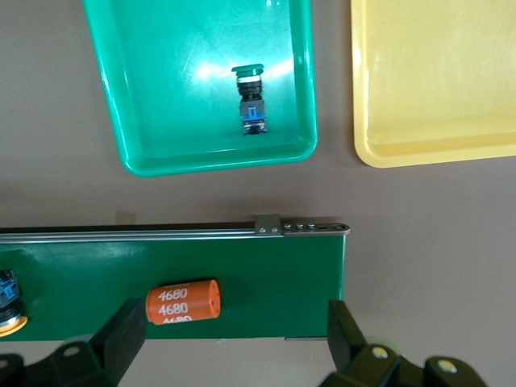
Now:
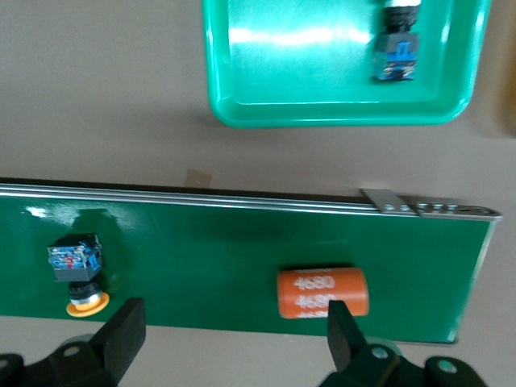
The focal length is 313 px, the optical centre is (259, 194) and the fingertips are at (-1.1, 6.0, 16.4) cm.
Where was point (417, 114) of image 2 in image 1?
[280, 156]
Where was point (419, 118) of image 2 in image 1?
[282, 159]
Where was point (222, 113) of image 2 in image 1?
[131, 167]
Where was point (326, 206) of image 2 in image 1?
[207, 233]
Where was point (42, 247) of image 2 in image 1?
out of view
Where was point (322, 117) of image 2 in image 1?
[210, 163]
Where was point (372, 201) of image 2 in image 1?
[255, 225]
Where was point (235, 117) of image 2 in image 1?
[142, 169]
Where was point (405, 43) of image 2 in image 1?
[253, 108]
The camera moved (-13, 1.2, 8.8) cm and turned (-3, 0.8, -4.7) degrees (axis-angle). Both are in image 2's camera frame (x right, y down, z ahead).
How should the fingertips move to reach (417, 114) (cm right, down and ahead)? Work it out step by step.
Match in image 1: (280, 156)
Lens distortion: small
Corrected for the turn = (280, 156) rotated by (3, -0.8, 4.7) degrees = (279, 141)
Shift in x = 279 − 417 = -138 px
Pixels from centre = 279 − 259 = 20 px
Depth = (focal length × move right − pixels from centre × move ahead) ÷ shift = (313 × (-13) − 20 × 8.8) ÷ (-138) = (-4069 − 176) ÷ (-138) = -4245 ÷ (-138) = 30.8 cm
Right of the camera = (x − centre x) × depth ÷ focal length = (417 − 259) × 30.8 ÷ 313 = 15.5 cm
Down from the camera = (y − centre y) × depth ÷ focal length = (114 − 194) × 30.8 ÷ 313 = -7.9 cm
Offset = (right, down, depth) − fingertips = (15.5, -7.9, 30.8) − (-1.1, 6.0, 16.4) = (16.6, -13.9, 14.4) cm
Would closing now pinch that exact spot? no
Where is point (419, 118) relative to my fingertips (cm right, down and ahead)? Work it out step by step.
Match in image 1: (282, 159)
Lens distortion: small
Corrected for the turn = (282, 159) rotated by (3, -0.8, 4.7) degrees = (281, 144)
Shift in x = 281 − 419 = -138 px
Pixels from centre = 281 − 259 = 22 px
Depth = (focal length × move right − pixels from centre × move ahead) ÷ shift = (313 × (-13) − 22 × 8.8) ÷ (-138) = (-4069 − 193.6) ÷ (-138) = -4262.6 ÷ (-138) = 30.9 cm
Right of the camera = (x − centre x) × depth ÷ focal length = (419 − 259) × 30.9 ÷ 313 = 15.8 cm
Down from the camera = (y − centre y) × depth ÷ focal length = (118 − 194) × 30.9 ÷ 313 = -7.5 cm
Offset = (right, down, depth) − fingertips = (15.8, -7.5, 30.9) − (-1.1, 6.0, 16.4) = (16.9, -13.5, 14.5) cm
Would closing now pinch that exact spot? no
